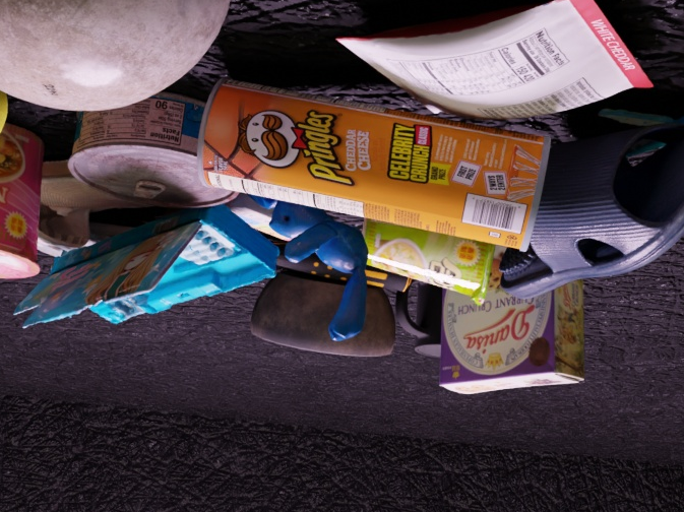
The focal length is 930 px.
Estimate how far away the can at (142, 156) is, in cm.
71.2
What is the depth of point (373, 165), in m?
0.57
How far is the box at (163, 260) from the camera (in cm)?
82.8
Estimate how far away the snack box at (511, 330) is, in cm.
86.8
